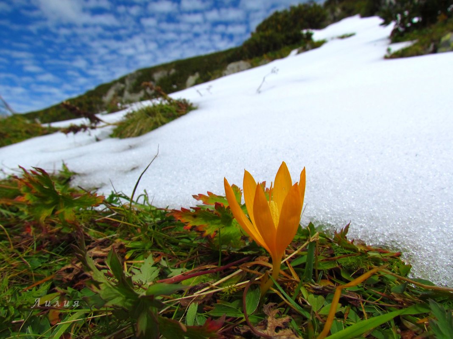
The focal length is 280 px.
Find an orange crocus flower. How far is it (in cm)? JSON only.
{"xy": [270, 213], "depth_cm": 18.0}
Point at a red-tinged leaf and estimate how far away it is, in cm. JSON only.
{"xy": [51, 197], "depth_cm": 27.8}
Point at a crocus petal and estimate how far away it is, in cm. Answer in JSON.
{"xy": [289, 219], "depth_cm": 17.5}
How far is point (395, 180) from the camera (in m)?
0.264
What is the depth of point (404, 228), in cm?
23.2
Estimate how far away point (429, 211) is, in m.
0.235
